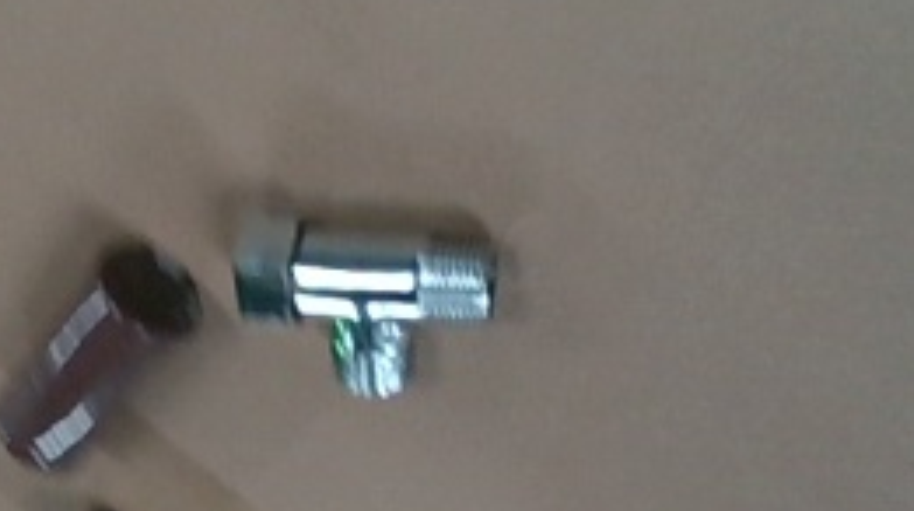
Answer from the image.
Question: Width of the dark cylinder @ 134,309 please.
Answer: 0.022 m

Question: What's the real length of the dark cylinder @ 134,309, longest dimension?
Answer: 0.066 m

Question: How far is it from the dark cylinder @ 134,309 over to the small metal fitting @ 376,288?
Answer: 0.058 m

